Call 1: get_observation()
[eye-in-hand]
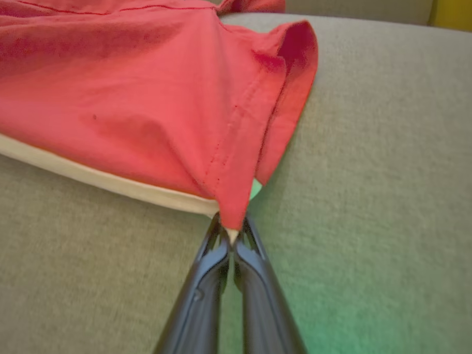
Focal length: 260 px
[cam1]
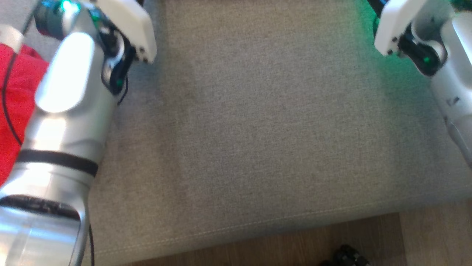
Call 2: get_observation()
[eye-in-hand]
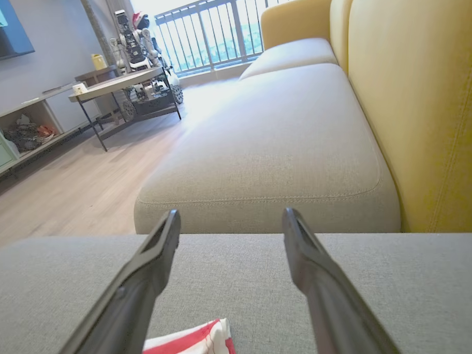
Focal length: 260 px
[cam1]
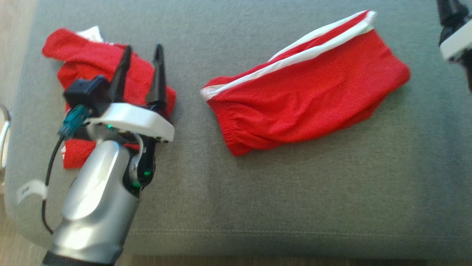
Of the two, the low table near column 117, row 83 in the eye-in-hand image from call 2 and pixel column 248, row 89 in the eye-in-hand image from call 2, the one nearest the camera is pixel column 248, row 89 in the eye-in-hand image from call 2.
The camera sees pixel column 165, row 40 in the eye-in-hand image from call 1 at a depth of 25 cm.
